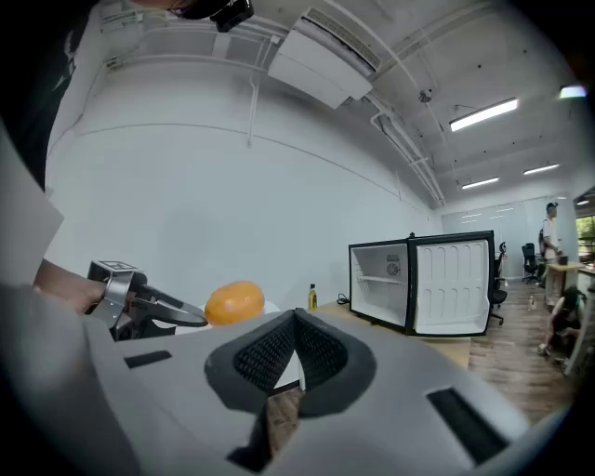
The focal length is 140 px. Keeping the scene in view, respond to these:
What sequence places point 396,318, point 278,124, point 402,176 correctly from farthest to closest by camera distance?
point 402,176 > point 278,124 > point 396,318

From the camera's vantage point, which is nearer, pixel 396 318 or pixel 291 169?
pixel 396 318

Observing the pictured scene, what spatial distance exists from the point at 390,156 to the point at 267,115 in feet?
8.154

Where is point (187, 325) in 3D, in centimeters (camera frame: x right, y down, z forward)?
(-13.9, 11.1, 13.2)

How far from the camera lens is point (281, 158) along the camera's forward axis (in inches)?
39.68

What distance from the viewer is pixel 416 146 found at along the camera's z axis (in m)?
1.549

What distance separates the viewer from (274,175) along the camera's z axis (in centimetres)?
96.6

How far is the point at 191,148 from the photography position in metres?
0.680

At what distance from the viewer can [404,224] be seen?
210.5 cm

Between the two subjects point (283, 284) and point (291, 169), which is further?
point (291, 169)

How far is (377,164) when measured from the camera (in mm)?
1857

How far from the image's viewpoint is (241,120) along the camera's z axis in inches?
33.50

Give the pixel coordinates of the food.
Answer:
[234, 303]

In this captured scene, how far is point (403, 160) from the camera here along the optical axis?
2311mm

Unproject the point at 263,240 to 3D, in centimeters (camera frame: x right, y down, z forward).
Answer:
(-21.7, 1.5, 87.6)

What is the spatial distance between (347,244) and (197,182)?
1255 mm

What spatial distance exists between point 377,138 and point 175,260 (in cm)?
323.0

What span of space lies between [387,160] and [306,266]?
8.131 feet
